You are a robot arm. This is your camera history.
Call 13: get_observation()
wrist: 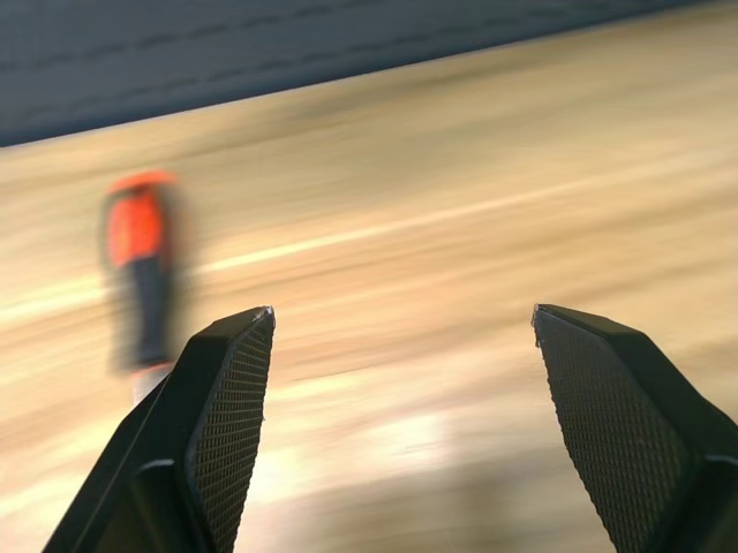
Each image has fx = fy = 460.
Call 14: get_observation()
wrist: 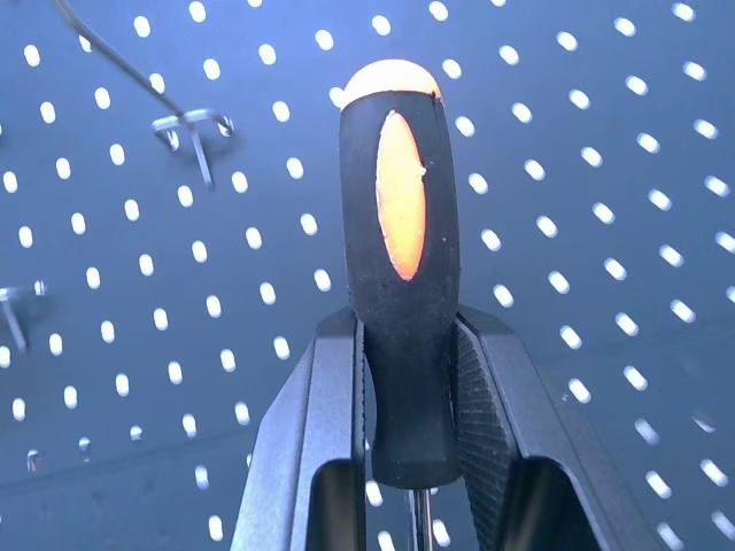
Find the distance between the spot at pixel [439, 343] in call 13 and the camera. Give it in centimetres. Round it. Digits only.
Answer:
18
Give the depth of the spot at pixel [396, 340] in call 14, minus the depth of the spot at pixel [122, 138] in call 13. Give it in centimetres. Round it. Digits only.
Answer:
-16
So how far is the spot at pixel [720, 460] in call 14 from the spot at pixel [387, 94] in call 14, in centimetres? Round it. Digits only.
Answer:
16
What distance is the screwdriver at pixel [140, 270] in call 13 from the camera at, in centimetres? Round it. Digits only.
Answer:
20
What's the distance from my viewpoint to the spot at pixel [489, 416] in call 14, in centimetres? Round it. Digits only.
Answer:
7
